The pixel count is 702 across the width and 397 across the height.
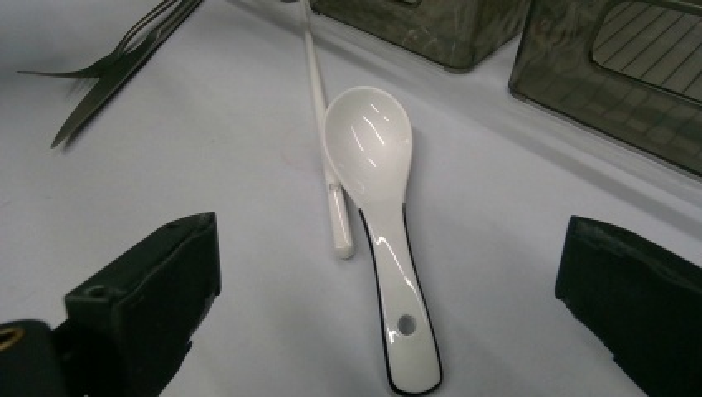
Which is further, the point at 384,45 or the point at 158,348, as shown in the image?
the point at 384,45

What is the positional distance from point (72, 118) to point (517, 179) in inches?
10.33

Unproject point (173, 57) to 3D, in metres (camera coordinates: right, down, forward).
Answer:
(-0.131, -0.104, 0.264)

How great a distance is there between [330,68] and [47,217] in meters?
0.177

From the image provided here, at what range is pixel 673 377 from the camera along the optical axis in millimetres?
62

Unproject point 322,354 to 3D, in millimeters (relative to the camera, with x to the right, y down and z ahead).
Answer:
(-10, 55, 125)

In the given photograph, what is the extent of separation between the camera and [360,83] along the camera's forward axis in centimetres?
21.9

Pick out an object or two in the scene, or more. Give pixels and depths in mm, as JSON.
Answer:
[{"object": "white ceramic spoon", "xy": [378, 199], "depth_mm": 162}]

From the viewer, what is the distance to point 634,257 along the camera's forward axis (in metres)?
0.066

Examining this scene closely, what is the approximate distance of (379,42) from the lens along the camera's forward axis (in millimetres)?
245

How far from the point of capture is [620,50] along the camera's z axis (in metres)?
0.212

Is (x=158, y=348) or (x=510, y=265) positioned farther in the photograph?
(x=510, y=265)

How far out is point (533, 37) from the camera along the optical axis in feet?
0.568

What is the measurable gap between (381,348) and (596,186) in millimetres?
115

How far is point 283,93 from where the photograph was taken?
221 millimetres

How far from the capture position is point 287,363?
0.410 feet

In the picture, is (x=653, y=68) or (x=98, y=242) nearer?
(x=98, y=242)

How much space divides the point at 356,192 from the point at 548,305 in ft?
0.281
